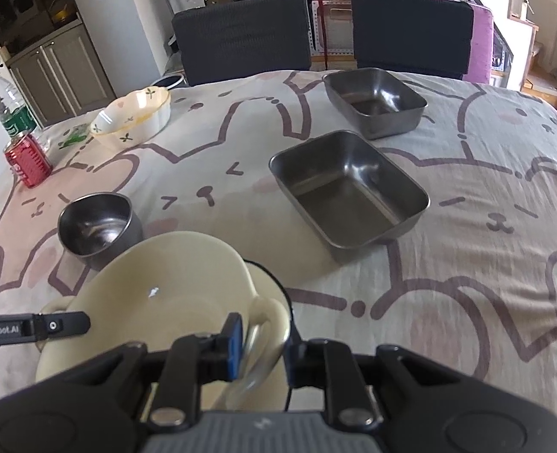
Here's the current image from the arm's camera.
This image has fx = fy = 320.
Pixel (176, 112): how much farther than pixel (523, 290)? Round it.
11 in.
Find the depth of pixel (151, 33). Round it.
71 in.
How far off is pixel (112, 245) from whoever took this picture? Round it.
11 in.
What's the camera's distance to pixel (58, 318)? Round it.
7 in.
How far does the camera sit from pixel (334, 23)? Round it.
66 in.
